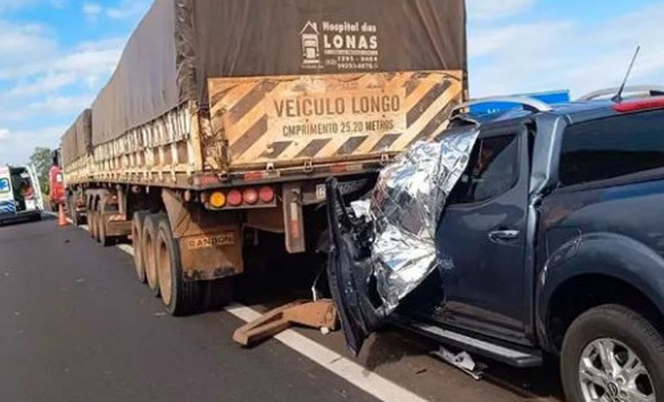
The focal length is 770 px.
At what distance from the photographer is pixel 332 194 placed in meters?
5.72

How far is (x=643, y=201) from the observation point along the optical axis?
3517mm

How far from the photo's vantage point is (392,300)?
520 centimetres

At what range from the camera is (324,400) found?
16.4 ft

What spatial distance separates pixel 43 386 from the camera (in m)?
5.90

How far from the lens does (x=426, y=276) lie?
511cm

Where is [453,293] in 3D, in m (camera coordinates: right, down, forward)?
(0.77, 0.59, 4.90)

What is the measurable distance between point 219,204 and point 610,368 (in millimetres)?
3754

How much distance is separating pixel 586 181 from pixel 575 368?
0.99 meters

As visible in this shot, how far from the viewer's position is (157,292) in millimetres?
9283

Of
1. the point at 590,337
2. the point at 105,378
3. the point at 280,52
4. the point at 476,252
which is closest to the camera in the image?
the point at 590,337

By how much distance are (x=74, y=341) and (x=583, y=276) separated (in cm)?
525

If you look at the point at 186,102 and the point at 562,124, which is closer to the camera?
the point at 562,124

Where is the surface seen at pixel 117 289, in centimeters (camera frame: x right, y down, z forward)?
(-293, 121, 1043)

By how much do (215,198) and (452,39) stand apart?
10.6 feet

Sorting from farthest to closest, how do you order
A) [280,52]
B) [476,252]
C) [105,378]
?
[280,52] → [105,378] → [476,252]

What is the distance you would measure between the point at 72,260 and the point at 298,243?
9.39 meters

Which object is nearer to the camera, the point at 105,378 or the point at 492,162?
the point at 492,162

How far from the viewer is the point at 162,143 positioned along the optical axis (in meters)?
8.27

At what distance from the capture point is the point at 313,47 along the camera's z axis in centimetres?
726

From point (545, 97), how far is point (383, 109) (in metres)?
5.10

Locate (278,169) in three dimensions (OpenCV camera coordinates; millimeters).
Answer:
(-473, -284, 6831)
